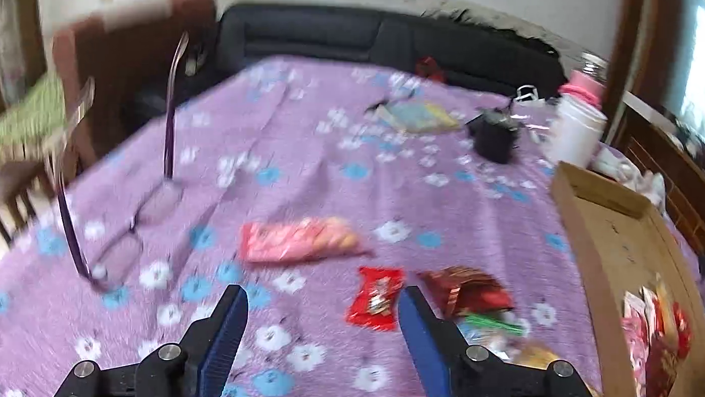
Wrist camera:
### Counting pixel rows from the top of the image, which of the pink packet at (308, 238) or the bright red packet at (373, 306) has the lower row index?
the pink packet

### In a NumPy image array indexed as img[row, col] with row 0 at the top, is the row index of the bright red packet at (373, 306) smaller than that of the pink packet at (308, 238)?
no

